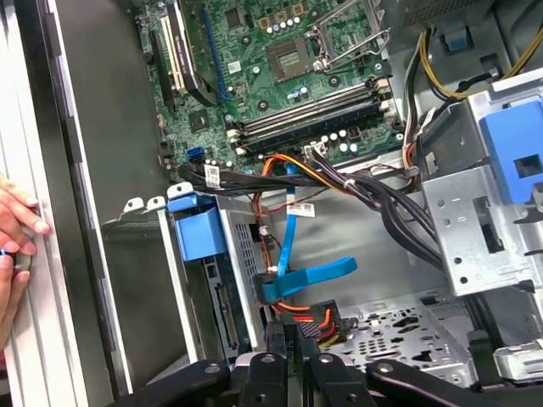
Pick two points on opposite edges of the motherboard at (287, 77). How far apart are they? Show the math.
Physical size ≈ 25.4 cm
Edges: (153, 93), (389, 66)
Size in pixels = √((389 - 153)² + (93 - 66)²) = 238 px
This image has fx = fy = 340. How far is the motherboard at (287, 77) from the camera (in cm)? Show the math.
Depth = focal length · physical size / size in pixels = 340 · 25.4 / 238 = 36.3 cm
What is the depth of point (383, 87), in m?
0.310
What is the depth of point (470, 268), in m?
0.169
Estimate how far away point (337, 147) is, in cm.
32.9
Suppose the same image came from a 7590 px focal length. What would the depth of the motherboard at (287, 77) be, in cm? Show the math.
Depth = focal length · physical size / size in pixels = 7590 · 25.4 / 238 = 810.0 cm
